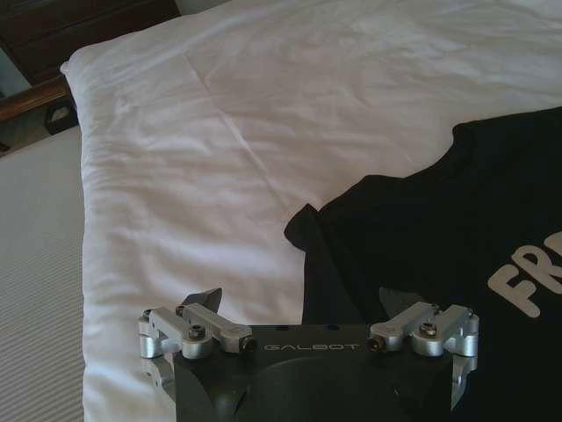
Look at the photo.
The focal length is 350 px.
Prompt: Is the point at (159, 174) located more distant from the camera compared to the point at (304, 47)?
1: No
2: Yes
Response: 1

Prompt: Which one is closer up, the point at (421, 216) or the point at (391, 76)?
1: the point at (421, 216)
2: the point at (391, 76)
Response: 1

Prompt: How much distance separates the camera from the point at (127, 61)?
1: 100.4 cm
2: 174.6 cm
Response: 1

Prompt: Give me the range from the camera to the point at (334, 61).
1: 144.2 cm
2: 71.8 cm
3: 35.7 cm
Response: 2

